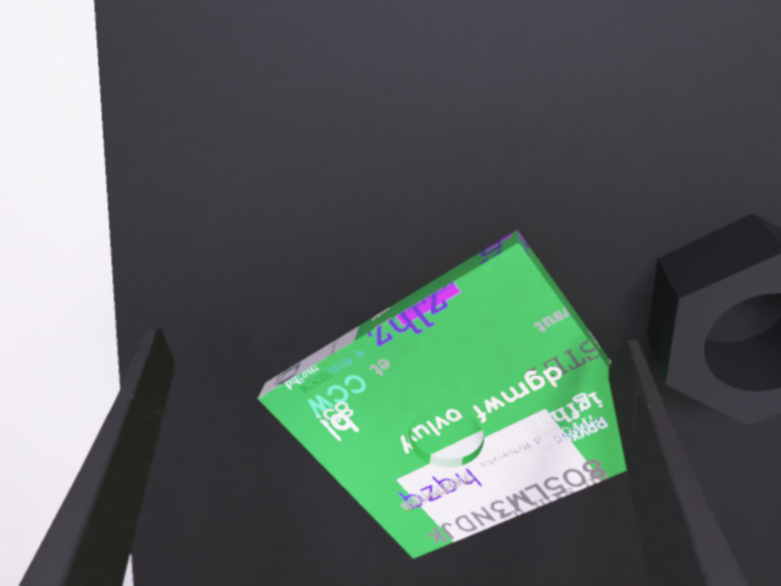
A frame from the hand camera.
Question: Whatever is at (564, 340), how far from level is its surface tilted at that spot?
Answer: 0°

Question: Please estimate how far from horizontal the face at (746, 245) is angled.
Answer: 90°

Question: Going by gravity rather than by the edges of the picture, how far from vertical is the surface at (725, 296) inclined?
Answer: 90°

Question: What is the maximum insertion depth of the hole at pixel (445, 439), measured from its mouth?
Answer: 0.4 cm

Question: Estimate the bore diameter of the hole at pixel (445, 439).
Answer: 2.1 cm

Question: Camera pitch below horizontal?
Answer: 61°

